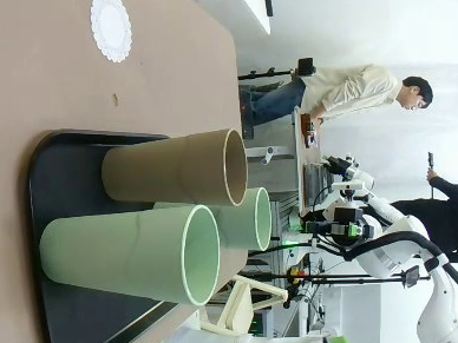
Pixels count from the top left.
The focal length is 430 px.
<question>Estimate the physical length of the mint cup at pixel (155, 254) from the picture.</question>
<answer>The longest measurement of the mint cup at pixel (155, 254) is around 0.164 meters.</answer>
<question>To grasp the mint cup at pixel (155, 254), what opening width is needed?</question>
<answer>The mint cup at pixel (155, 254) is approximately 0.067 meters in width.</answer>
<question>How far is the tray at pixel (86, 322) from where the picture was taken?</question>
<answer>The camera sees the tray at pixel (86, 322) at a depth of 0.457 meters.</answer>
